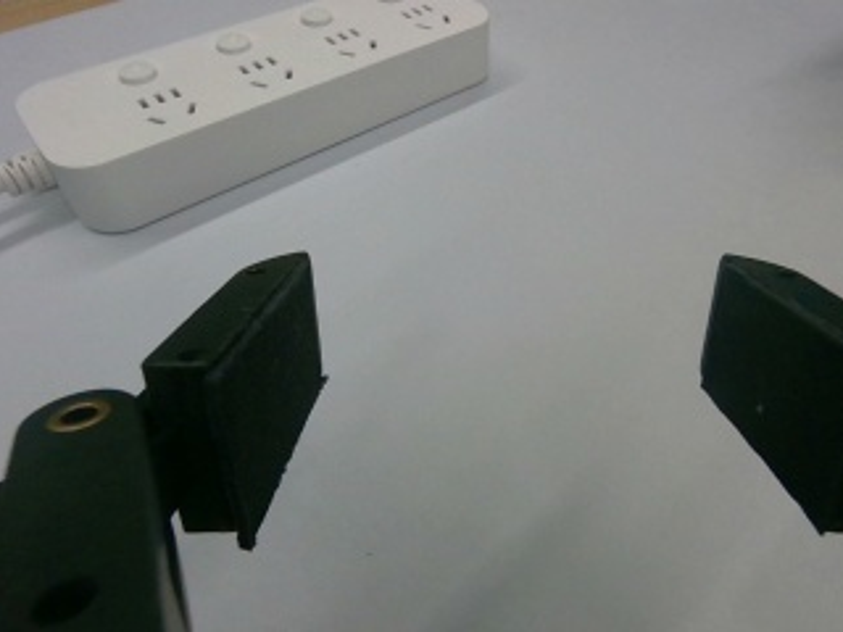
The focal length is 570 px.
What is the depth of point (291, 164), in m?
0.25
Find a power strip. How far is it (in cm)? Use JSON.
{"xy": [175, 122], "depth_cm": 21.4}
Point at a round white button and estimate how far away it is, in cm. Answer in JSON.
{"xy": [135, 72], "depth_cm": 23.0}
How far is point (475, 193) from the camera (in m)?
0.24
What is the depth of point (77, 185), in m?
0.20
